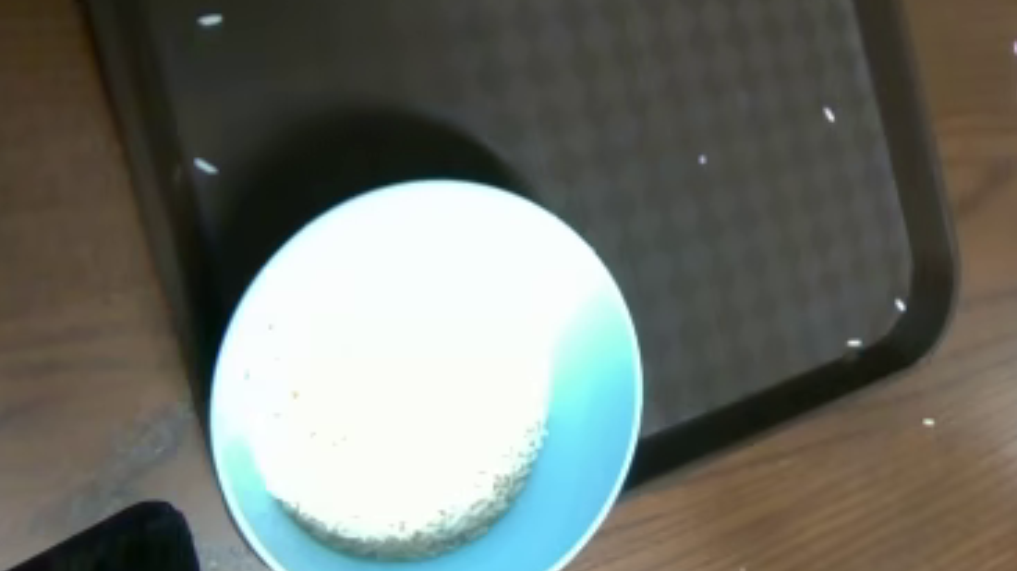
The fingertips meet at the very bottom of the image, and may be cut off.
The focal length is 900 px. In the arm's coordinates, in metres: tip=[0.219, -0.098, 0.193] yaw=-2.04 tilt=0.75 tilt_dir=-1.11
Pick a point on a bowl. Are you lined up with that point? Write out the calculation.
Bowl: pixel (439, 273)
Going straight down, the gripper lands at: (304, 419)
Gap right in the picture ~ 0.036 m
Gap up in the picture ~ 0.043 m
Picture right, in the arm's axes = (cos(yaw), sin(yaw)) = (cos(-2.04), sin(-2.04)) = (-0.452, -0.892)
Picture up, in the arm's axes = (-sin(yaw), cos(yaw)) = (0.892, -0.452)
Move = gap right * picture right + gap up * picture up = 0.036 * (-0.452, -0.892) + 0.043 * (0.892, -0.452) = (0.022, -0.052) m
Goal = tip + move = (0.219, -0.098) + (0.022, -0.052) = (0.241, -0.150) m
Length of the move = sqrt(0.022**2 + (-0.052)**2) = 0.056 m
Lined up (within 0.02 m)? 0.056 >= 0.02, so no
